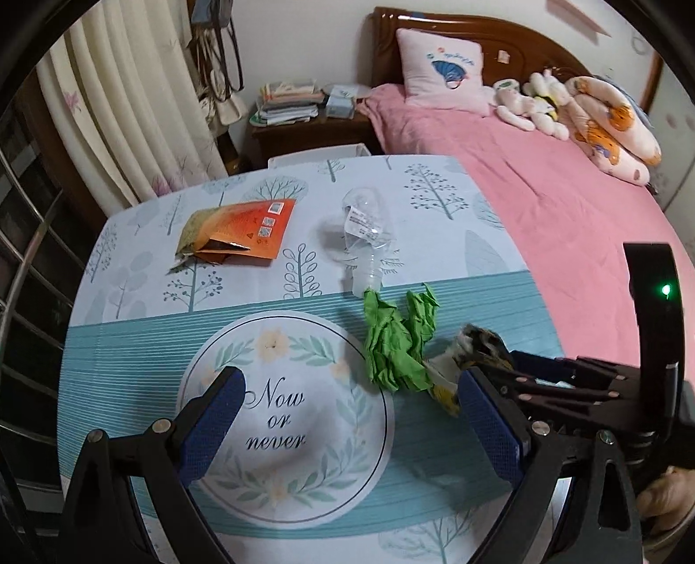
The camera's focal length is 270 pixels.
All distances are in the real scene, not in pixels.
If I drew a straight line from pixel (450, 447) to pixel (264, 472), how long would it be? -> 15.5 cm.
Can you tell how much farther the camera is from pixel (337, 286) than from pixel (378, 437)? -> 7.7 cm.
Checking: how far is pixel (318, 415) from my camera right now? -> 20.3 cm.
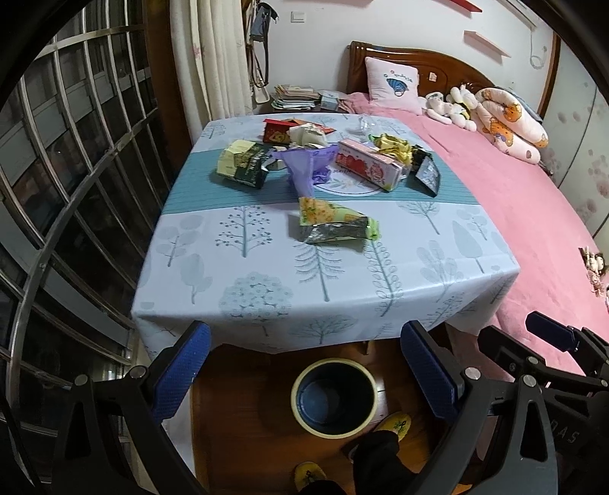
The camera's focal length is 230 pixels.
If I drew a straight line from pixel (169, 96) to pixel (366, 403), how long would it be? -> 121.7 cm.
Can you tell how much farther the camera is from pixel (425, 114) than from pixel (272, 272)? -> 87.1 cm.
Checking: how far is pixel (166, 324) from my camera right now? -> 26.4 cm.
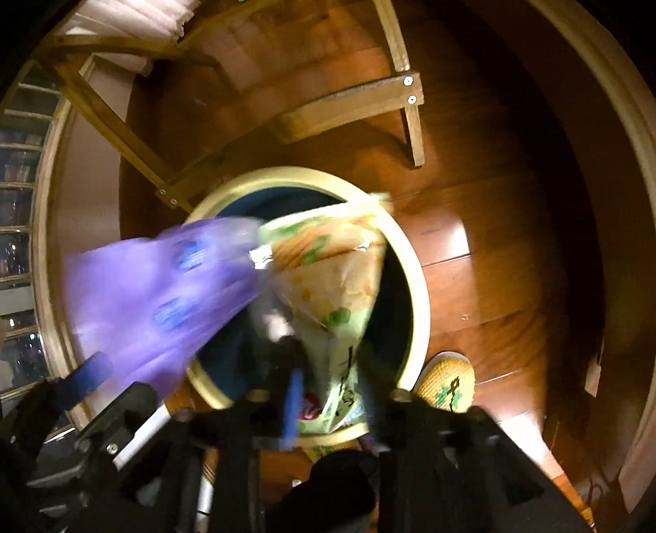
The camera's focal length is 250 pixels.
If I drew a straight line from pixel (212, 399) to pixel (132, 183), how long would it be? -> 64.9 cm.
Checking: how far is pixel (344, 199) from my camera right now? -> 17.6 cm.
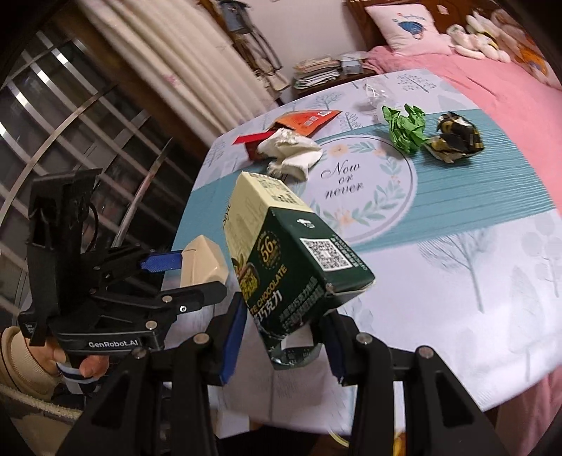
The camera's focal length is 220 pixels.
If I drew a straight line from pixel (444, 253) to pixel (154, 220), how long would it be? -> 73.6 cm.
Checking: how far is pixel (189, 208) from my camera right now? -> 44.2 cm.
